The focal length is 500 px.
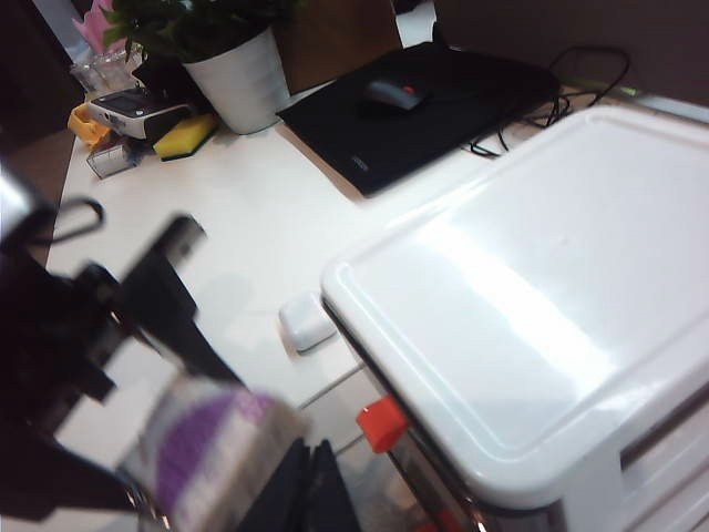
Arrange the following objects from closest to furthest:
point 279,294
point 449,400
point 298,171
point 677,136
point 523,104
point 449,400, point 677,136, point 279,294, point 523,104, point 298,171

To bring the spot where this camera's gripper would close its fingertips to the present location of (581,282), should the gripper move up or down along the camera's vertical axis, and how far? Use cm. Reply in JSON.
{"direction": "up", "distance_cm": 3.1}

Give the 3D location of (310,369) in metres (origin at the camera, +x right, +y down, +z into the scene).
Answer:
(-0.040, 0.084, 0.401)

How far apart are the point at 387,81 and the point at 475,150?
19.6cm

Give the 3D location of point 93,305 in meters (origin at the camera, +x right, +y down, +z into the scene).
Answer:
(-0.119, 0.018, 0.226)

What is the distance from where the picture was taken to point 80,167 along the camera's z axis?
3.380 ft

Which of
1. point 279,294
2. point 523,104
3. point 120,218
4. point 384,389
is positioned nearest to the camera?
point 384,389

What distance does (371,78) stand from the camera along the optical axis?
79.9cm

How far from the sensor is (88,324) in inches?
9.06

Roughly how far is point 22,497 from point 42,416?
3.2 cm

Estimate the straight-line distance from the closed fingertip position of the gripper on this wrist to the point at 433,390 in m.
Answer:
0.070

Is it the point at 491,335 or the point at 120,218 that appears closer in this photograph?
the point at 491,335

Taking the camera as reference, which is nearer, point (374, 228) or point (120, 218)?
point (374, 228)

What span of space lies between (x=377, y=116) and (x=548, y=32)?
8.94 inches

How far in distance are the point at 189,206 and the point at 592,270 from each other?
633 mm

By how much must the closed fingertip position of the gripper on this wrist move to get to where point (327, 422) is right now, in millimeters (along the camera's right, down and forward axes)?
(-15, 75, 261)

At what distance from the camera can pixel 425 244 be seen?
0.215 meters

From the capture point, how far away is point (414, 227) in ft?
0.741

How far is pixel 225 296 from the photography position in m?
0.516

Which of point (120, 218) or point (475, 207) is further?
point (120, 218)

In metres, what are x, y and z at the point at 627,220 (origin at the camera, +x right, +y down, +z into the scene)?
(0.099, -0.016, 0.188)

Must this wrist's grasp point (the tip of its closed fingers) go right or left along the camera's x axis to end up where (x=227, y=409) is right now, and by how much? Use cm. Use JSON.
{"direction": "left", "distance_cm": 4.2}

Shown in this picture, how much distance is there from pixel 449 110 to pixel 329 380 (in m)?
0.391

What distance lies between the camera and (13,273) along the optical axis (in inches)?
8.46

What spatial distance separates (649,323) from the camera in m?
0.151

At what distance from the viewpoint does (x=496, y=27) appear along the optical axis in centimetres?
66.8

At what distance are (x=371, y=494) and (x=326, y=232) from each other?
302 millimetres
